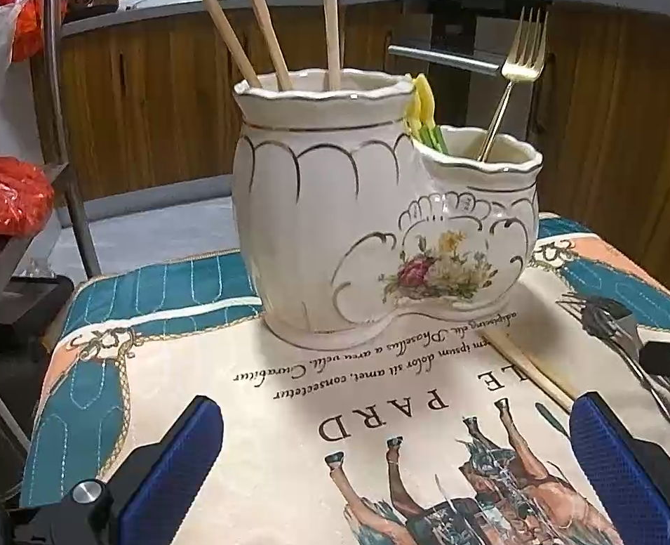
(1) What's the distance to the spot at pixel (143,390) from the camera position in inches? Number only.
Solution: 7.8
(2) What's the distance to the spot at pixel (614,175) from the camera position in inches? Number only.
Solution: 20.8
(3) What's the distance to the spot at pixel (329,500) from the camera position in inches? Number only.
Solution: 6.0
(4) What's the distance to the spot at pixel (128,505) from the camera position in inches? Number only.
Solution: 2.7
(5) What's the distance to the spot at pixel (470,3) from the camera position in inches? Number only.
Solution: 30.2
(6) What's the distance to the spot at pixel (146,225) from the camera position in inches? Number only.
Solution: 59.2
